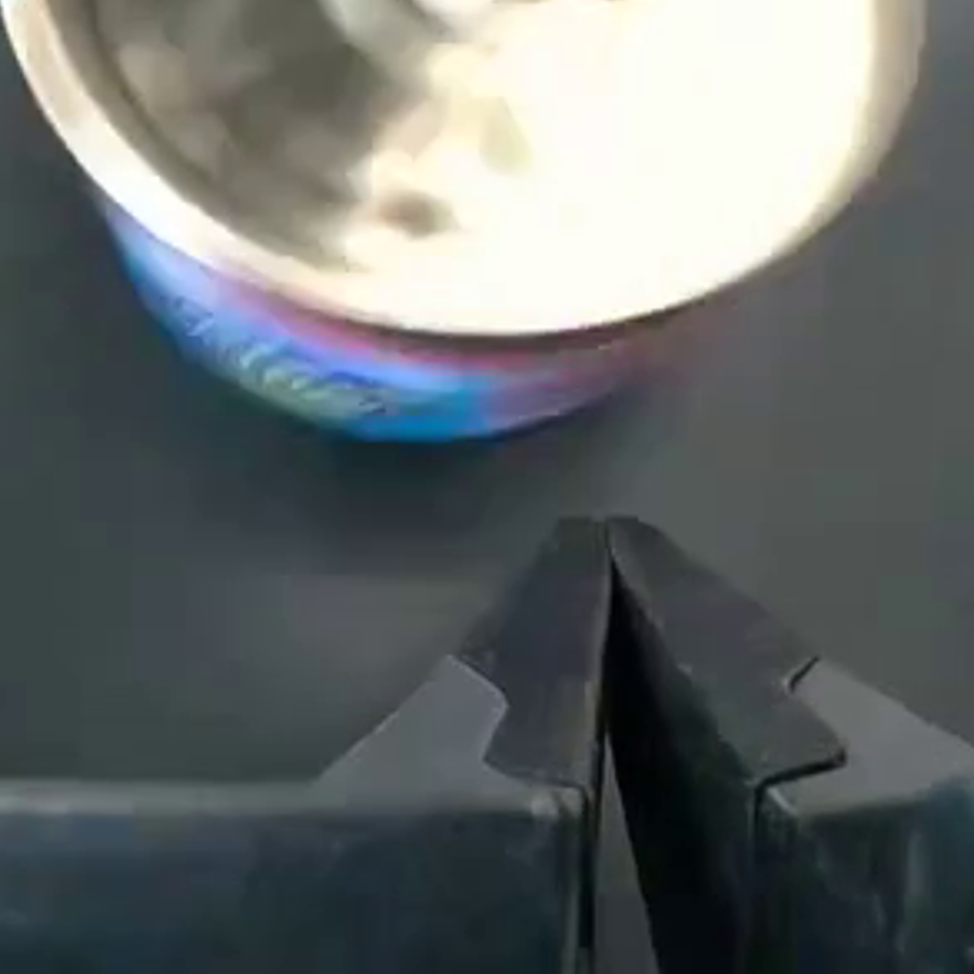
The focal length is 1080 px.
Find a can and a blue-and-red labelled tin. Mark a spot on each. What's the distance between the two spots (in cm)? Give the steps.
Can: at (463, 31), depth ~ 9.6 cm
Blue-and-red labelled tin: at (383, 387), depth ~ 10.2 cm
Offset across the image ~ 3.3 cm
Depth offset = 10.2 - 9.6 = 0.6 cm
Straight-line distance = sqrt(offset across the image**2 + depth offset**2) = sqrt(3.3**2 + 0.6**2) = 3.4 cm
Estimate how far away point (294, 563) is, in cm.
12.5
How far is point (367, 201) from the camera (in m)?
0.090
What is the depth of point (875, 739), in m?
0.063
